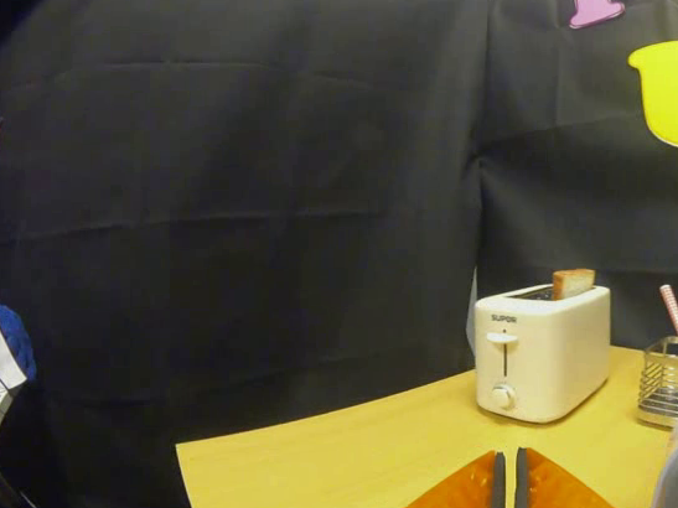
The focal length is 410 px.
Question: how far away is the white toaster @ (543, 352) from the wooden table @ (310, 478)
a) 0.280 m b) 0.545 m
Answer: a

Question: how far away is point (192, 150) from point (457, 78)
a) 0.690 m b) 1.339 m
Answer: a

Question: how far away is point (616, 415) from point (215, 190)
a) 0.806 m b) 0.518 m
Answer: a

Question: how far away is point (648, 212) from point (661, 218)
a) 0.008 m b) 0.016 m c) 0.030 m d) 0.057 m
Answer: c

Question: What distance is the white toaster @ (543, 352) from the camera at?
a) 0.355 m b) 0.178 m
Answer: a

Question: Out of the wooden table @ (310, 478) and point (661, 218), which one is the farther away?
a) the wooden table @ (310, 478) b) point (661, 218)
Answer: b

